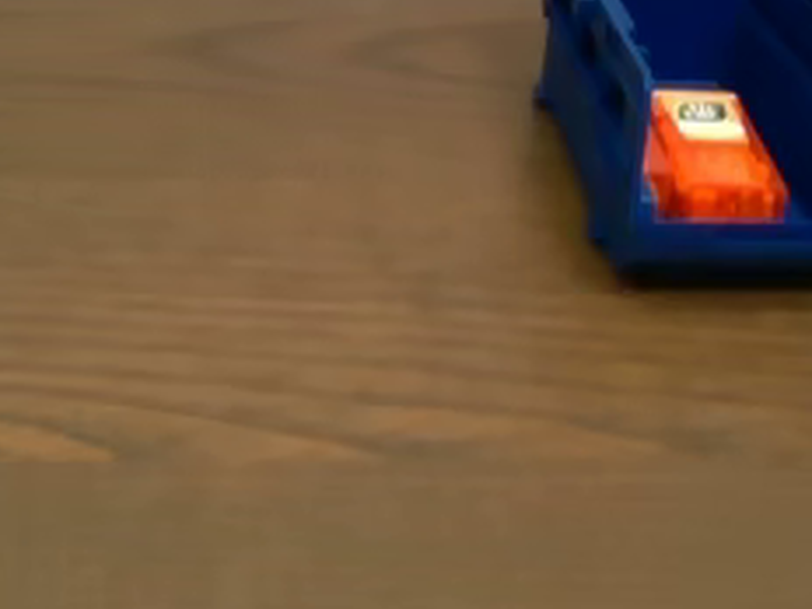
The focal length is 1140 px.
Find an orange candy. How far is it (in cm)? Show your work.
Pixel: (712, 155)
Edge pixels: (645, 155), (771, 155)
Apparent span = 771 - 645 = 126 px
Real span: about 4.5 cm
Distance from the camera = focal length * real span / apparent span = 1140 * 4.5 / 126 = 40.7 cm
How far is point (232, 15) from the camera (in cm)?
57.3
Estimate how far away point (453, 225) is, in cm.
42.9
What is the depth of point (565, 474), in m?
0.326
